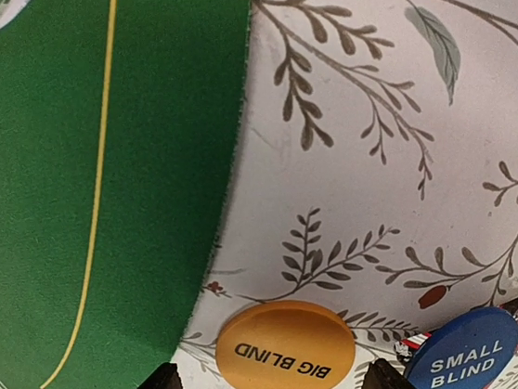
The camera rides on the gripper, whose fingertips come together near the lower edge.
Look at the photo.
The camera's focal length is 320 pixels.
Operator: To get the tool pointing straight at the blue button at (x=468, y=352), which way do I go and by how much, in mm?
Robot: right by 67 mm and up by 8 mm
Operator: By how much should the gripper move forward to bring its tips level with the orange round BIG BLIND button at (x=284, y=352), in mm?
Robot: 7 mm
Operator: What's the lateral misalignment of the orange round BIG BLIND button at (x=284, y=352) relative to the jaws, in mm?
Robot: right by 4 mm
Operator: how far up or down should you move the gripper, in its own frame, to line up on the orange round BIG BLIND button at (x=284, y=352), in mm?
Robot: up by 5 mm
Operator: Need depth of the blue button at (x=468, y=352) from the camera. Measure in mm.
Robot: 87 mm
